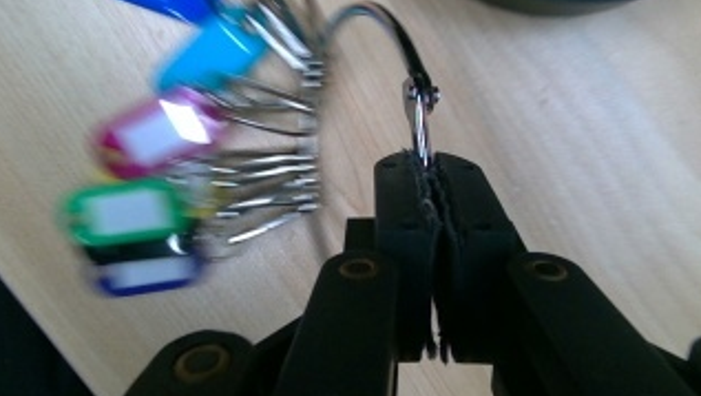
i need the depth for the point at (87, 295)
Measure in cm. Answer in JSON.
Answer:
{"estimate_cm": 20.0}
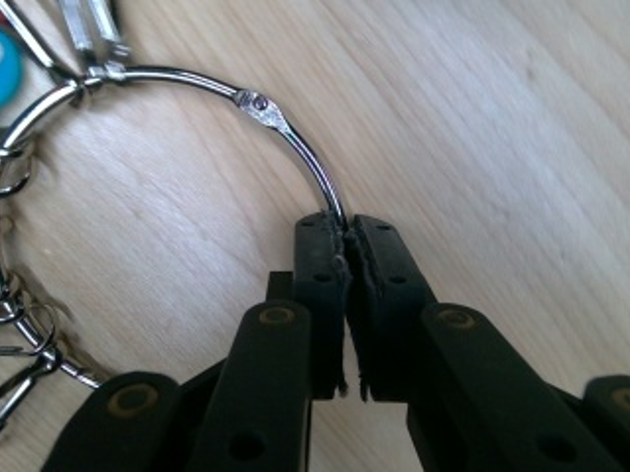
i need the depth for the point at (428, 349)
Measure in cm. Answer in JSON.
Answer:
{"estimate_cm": 6.6}
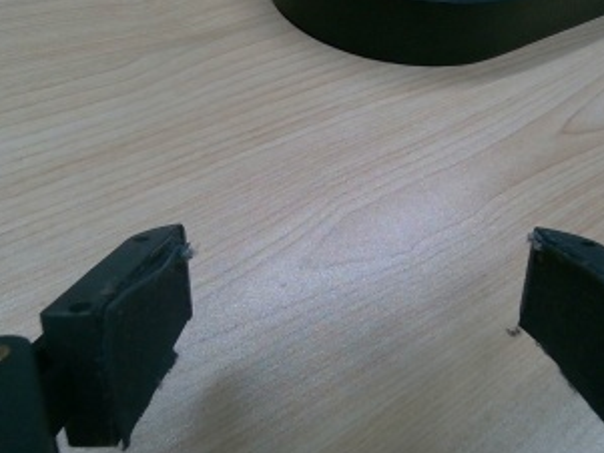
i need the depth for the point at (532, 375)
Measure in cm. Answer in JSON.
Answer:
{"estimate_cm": 12.2}
